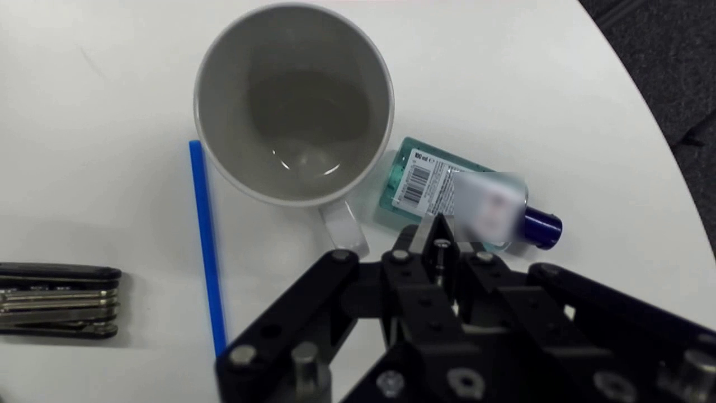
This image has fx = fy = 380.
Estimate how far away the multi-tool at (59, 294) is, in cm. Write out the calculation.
True size: about 4.4 cm
Endpoints: (57, 335), (61, 264)
Size in pixels = sqrt((61 - 57)^2 + (335 - 264)^2) = 71 px
Distance from the camera = focal length * true size / size in pixels = 380 * 4.4 / 71 = 23.5 cm
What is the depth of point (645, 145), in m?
0.275
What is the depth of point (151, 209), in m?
0.266
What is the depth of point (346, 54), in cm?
19.4
